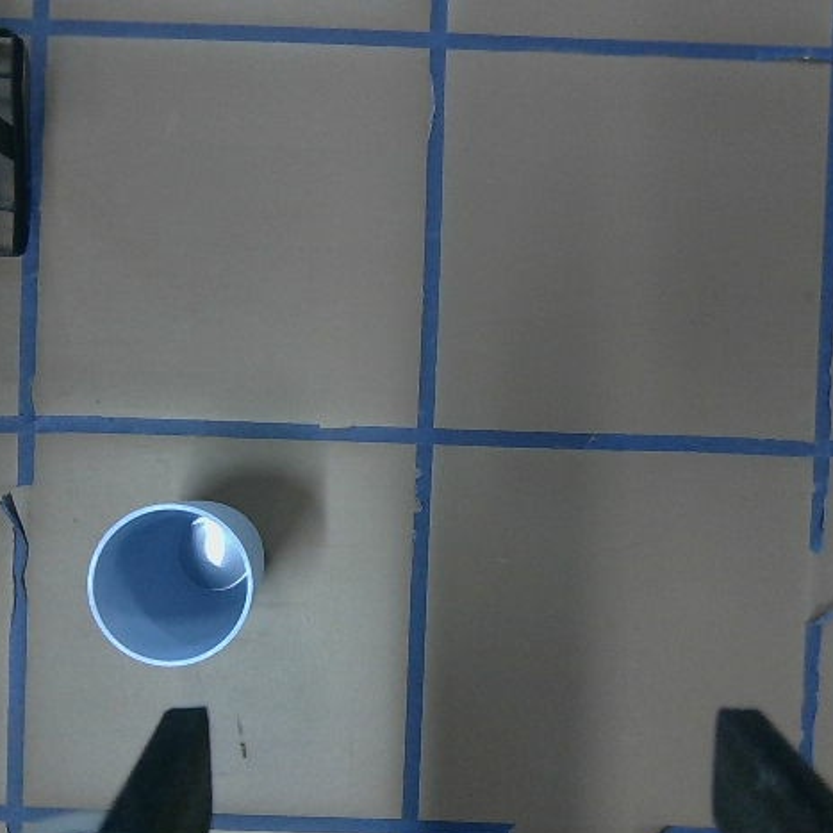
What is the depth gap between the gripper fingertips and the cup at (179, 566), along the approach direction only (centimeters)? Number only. 33.0
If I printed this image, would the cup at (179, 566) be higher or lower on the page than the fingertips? higher
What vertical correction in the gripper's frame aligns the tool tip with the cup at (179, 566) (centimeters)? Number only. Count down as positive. 6.1
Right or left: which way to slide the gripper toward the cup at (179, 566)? left
